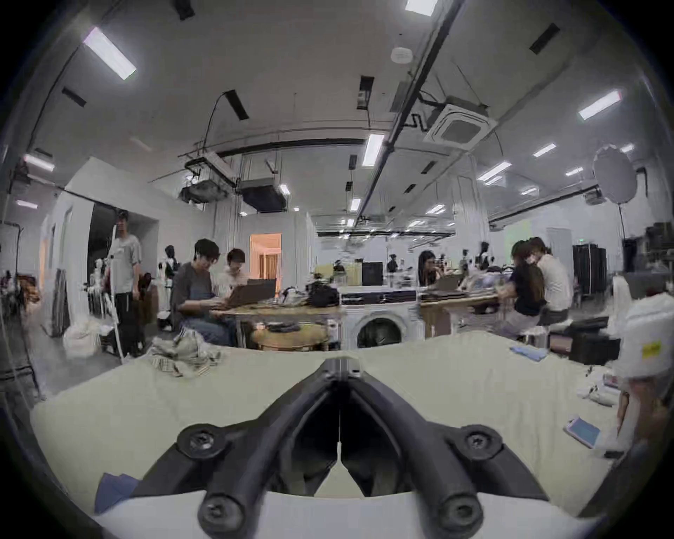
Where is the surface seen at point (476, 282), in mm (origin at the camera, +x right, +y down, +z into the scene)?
(1395, 124, 1688)

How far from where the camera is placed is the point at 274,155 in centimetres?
608.6

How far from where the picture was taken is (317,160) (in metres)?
6.633

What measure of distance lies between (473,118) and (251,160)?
22.105 feet

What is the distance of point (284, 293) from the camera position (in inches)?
60.38

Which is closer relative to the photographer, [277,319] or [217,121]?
[277,319]

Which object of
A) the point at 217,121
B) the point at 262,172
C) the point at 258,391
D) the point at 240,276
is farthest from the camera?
the point at 262,172

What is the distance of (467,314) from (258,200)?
6.124 meters

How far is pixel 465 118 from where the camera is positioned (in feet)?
6.770

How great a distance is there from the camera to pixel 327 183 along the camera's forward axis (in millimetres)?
8227

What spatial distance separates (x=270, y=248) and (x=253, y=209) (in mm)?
1510

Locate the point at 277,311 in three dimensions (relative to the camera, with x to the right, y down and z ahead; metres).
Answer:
(-0.430, 0.293, 1.377)

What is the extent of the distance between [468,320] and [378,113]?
17.751ft

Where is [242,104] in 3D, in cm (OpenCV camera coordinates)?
(-240.0, -420.6, 354.6)

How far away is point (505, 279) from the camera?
1.677m

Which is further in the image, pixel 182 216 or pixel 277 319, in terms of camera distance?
pixel 182 216

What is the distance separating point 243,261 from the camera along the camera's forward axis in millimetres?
2106

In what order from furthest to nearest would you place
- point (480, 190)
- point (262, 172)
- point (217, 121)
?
point (262, 172) > point (480, 190) > point (217, 121)

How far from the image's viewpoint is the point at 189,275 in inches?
55.63

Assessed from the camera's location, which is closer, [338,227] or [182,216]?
[182,216]

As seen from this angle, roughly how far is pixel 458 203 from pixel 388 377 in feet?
23.430

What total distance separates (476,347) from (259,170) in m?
8.135

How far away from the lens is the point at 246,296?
1.485 metres
